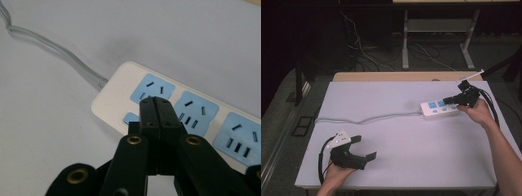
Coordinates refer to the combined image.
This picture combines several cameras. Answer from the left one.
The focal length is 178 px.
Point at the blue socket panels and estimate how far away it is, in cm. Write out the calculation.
Location: (198, 109)
Edge pixels: (175, 103), (210, 123)
Size in pixels = √((210 − 175)² + (123 − 103)²) = 40 px
Real size ≈ 3.4 cm
Depth = focal length × real size / size in pixels = 178 × 3.4 / 40 = 15.1 cm
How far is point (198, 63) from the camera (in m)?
0.201
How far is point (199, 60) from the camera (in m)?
0.201
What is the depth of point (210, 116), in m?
0.148
